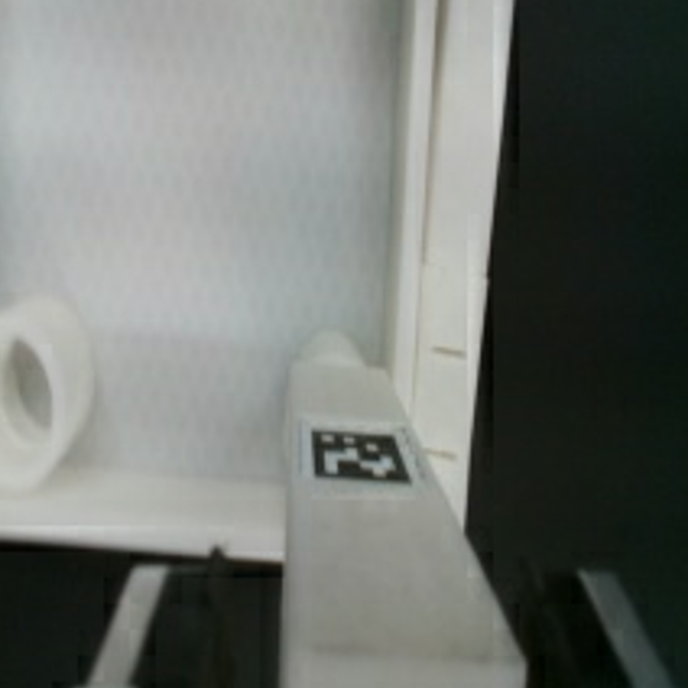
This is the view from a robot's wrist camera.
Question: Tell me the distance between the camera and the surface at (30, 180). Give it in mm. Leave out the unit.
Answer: 178

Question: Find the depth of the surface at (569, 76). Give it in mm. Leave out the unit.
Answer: 191

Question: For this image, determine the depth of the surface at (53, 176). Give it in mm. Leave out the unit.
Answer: 179

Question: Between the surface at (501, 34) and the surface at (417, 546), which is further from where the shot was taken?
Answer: surface at (501, 34)

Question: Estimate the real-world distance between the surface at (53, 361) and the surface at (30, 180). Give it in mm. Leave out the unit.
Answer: 43

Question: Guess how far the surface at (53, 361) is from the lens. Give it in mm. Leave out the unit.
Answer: 161

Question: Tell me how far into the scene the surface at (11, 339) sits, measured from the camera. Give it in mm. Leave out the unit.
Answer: 174

